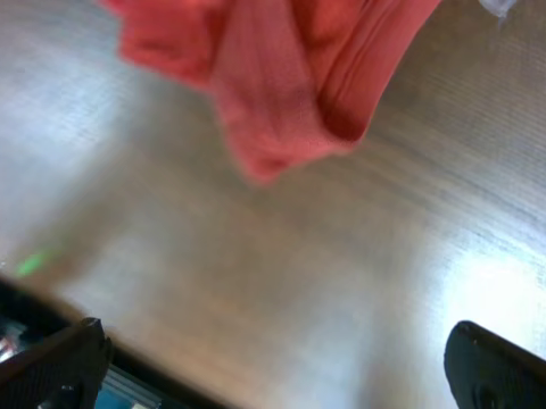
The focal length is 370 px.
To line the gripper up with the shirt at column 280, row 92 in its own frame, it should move 0.1 cm to the right and 5.3 cm up.
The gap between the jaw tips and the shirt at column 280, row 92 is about 8.0 cm.
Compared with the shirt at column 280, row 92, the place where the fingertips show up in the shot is lower.
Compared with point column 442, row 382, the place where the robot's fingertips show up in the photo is higher.
